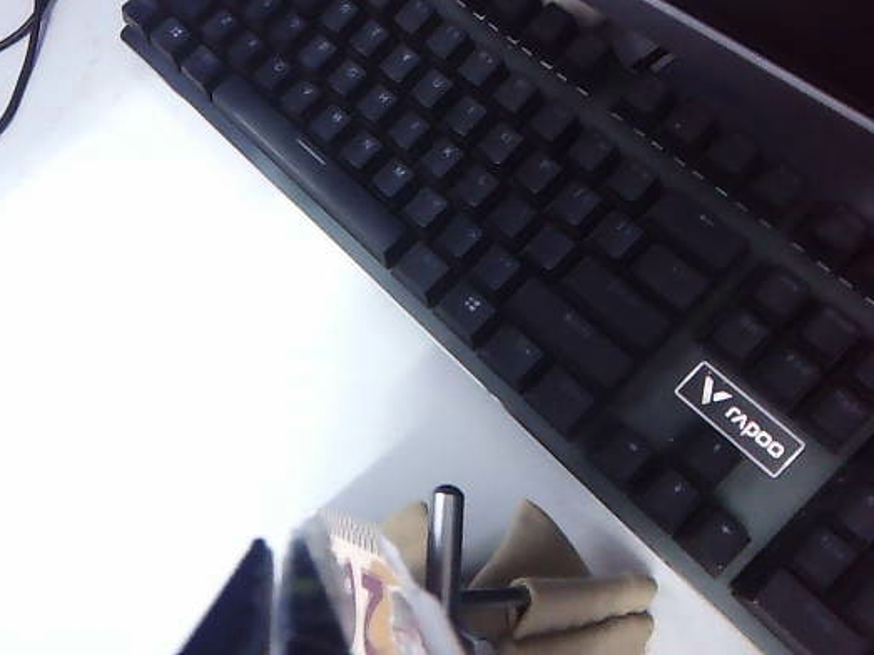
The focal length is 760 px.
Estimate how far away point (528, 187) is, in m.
0.29
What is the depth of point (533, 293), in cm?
28.6
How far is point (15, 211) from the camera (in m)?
0.39
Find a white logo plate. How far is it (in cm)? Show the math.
Location: (741, 418)
Edge pixels: (724, 436), (755, 401)
Apparent span = sqrt((755 - 724)^2 + (436 - 401)^2) = 47 px
True span: about 1.6 cm
Depth = focal length * true span / apparent span = 760 * 1.6 / 47 = 25.9 cm
